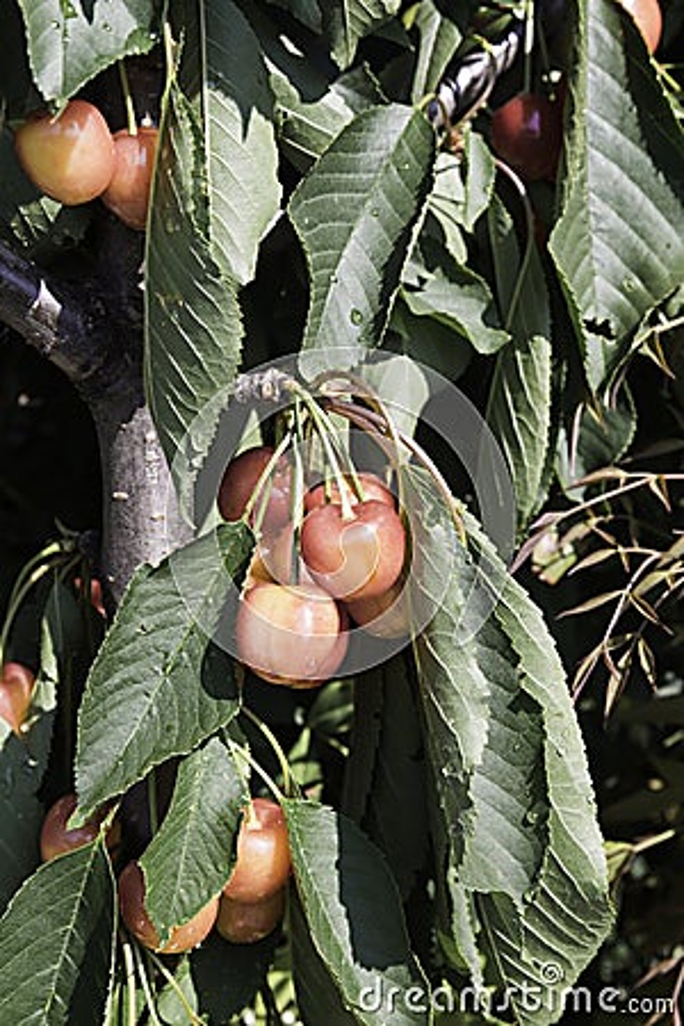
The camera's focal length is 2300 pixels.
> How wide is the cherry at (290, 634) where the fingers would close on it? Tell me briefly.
Edge to edge, the cherry at (290, 634) spans 2 cm.
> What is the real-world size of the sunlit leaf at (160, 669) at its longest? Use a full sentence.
The longest visible dimension of the sunlit leaf at (160, 669) is 6 cm.
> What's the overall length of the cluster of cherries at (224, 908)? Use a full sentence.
At its longest, the cluster of cherries at (224, 908) measures roughly 5 cm.
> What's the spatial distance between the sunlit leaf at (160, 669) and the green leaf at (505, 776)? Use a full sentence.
The green leaf at (505, 776) lies at a distance from the sunlit leaf at (160, 669) of about 7 cm.
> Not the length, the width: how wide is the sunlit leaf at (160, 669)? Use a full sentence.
To grasp the sunlit leaf at (160, 669), the gripper must open about 3 cm.
